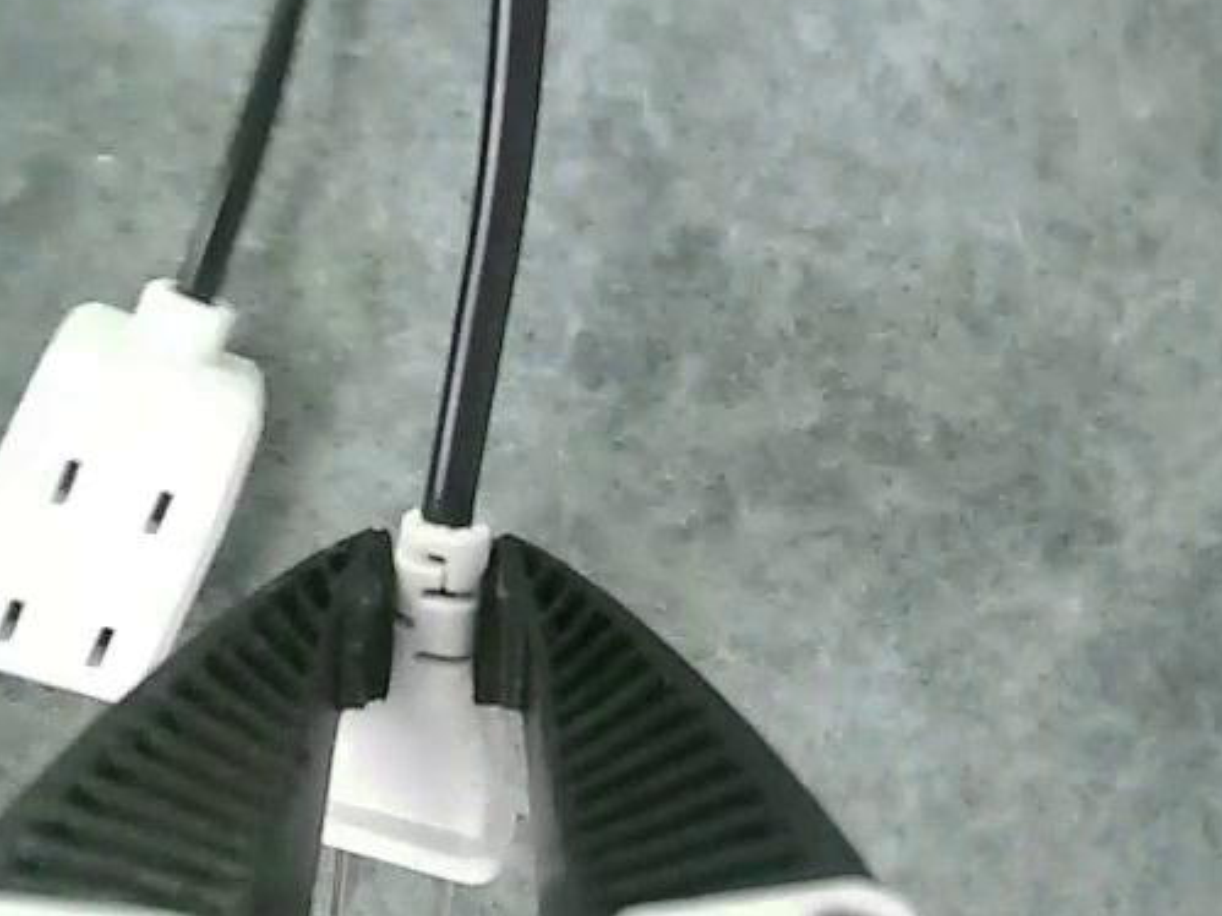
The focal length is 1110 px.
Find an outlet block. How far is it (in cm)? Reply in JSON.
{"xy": [99, 505], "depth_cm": 15.1}
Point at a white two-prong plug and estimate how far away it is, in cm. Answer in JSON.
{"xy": [424, 760], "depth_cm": 14.0}
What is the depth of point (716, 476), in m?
0.179
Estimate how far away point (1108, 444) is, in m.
0.178
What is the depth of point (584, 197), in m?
0.173
